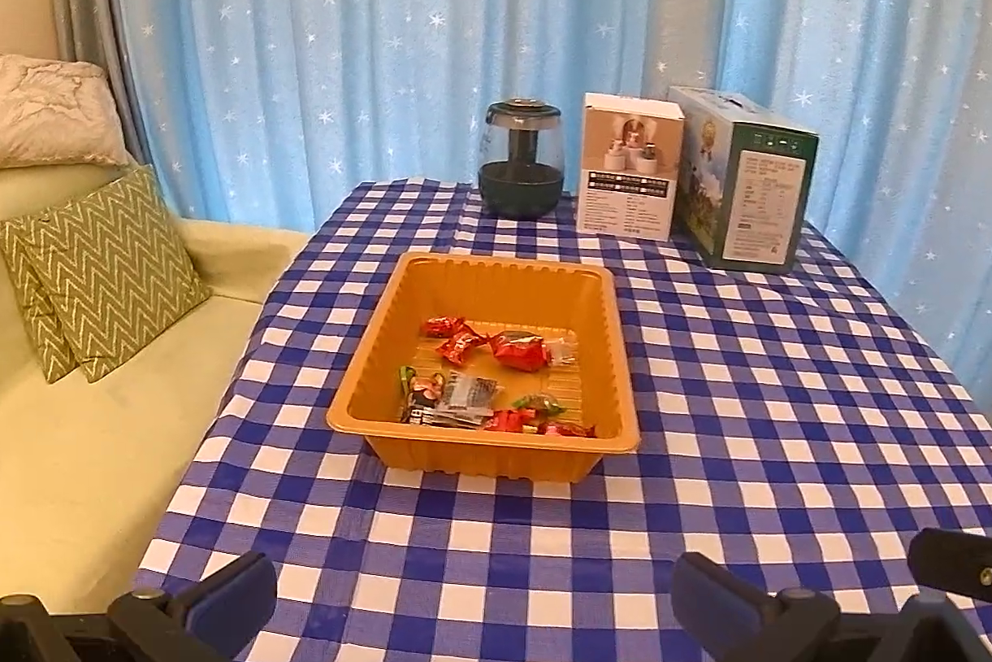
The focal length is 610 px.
What is the distance between the camera and the small red snack packet at 461,341? Give it in inches.
22.2 inches.
Let's figure out how wide the orange tray is. Give it in inches.
Close to 8.4 inches.
Judging from the image, how far is the green box at 745,161 from the orange tray at 556,300? Give it in inches.
roughly 12.4 inches
From this vantage point, how far off is the orange tray? Give it in inches.
Depth: 23.7 inches.
What's the distance from my viewpoint to the green box? Give it in inches.
25.3 inches from the camera.
